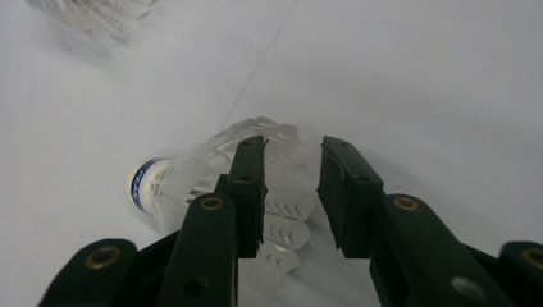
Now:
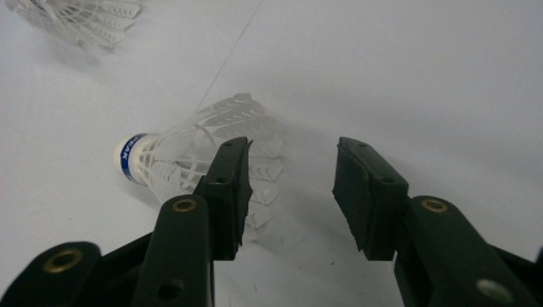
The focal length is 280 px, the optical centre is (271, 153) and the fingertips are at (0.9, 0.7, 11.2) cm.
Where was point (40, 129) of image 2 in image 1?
[44, 129]
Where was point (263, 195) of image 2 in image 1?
[291, 236]
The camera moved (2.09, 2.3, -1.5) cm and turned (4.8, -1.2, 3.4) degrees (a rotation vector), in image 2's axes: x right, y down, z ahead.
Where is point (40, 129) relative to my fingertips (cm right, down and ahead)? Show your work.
In image 1: (44, 129)
Lens distortion: small
Corrected for the turn = (44, 129) rotated by (-4.8, 1.2, -3.4) degrees = (54, 166)
Disparity in y = 166 - 129 = 37 px
Pixels from centre = 166 - 153 = 13 px
Depth = (focal length × move down - pixels from centre × move ahead) / disparity = (280 × 2.3 - 13 × (-1.5)) / 37 = (644 - (-19.5)) / 37 = 663.5 / 37 = 17.9 cm
Right of the camera ≈ -15.0 cm
Down from the camera ≈ -1.5 cm
From the fingertips = (right, down, depth) - fingertips = (-15.0, -1.5, 17.9) - (0.9, 0.7, 11.2) = (-15.9, -2.2, 6.7) cm
Between the fingers? no
